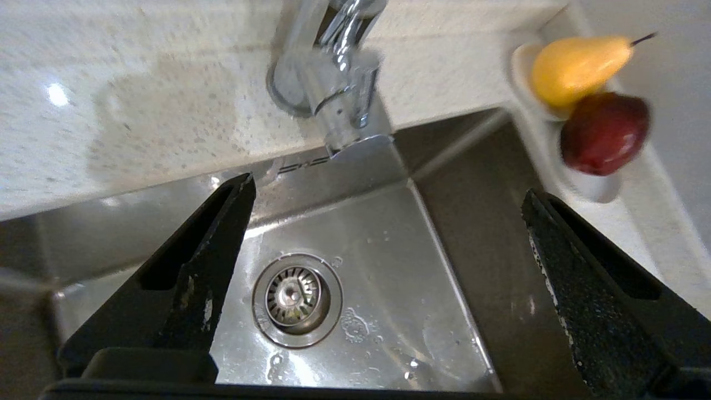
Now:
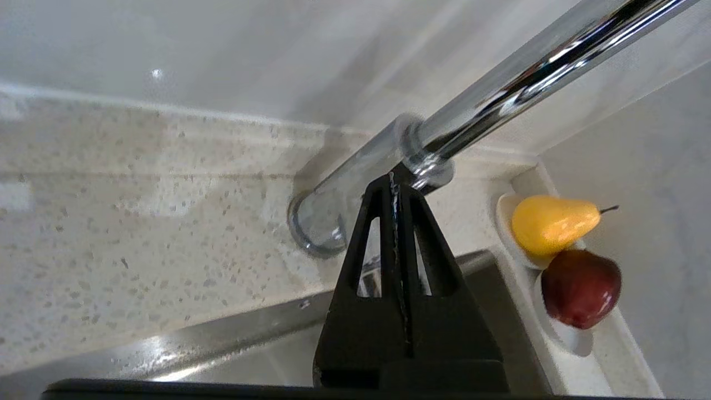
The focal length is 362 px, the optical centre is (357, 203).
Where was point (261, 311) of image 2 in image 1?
[249, 163]
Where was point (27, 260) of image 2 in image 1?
[54, 127]
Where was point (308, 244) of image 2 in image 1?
[286, 106]
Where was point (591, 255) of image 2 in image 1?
[615, 96]
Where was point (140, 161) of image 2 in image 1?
[119, 43]
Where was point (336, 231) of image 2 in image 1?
[303, 86]
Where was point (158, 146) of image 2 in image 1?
[130, 27]
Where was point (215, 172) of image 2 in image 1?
[192, 48]
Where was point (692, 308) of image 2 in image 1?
out of view
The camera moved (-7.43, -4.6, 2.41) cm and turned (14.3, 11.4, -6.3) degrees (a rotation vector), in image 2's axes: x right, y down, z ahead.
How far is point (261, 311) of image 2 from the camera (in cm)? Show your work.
Same point in image 1: (249, 163)
Lens distortion: small
Without the rotation = (249, 163) rotated by (-14.3, -11.4, 6.3) degrees = (165, 238)
Disparity in x = 165 - 261 = -96 px
Pixels from centre = 165 - 357 = -192 px
Depth = (focal length × move right - pixels from centre × move ahead) / disparity = (362 × (-7.43) - (-192) × 2.41) / (-96) = (-2689.66 - (-462.72)) / (-96) = -2226.94 / (-96) = 23.2 cm
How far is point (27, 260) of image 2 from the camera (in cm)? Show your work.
Same point in image 1: (54, 127)
Lens distortion: small
Without the rotation = (54, 127) rotated by (-14.3, -11.4, 6.3) degrees = (-71, 169)
Disparity in x = -71 - 27 = -98 px
Pixels from centre = -71 - 357 = -428 px
Depth = (focal length × move right - pixels from centre × move ahead) / disparity = (362 × (-7.43) - (-428) × 2.41) / (-98) = (-2689.66 - (-1031.48)) / (-98) = -1658.18 / (-98) = 16.9 cm
